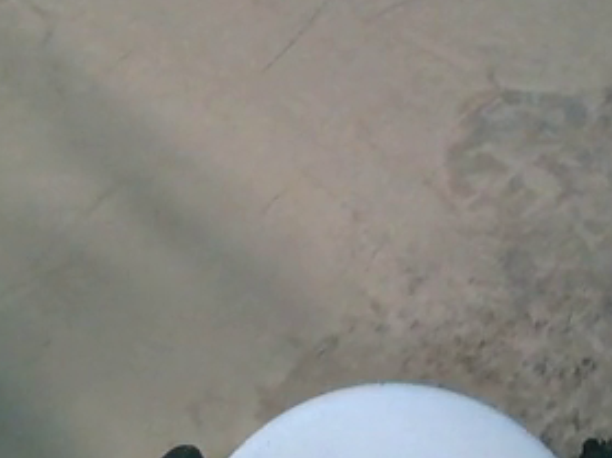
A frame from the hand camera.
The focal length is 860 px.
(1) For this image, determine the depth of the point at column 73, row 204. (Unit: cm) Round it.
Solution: 39 cm
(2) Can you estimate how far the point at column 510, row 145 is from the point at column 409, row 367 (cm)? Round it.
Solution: 11 cm
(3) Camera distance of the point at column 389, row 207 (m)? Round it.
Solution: 0.36 m
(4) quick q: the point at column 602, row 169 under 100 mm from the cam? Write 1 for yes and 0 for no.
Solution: 0
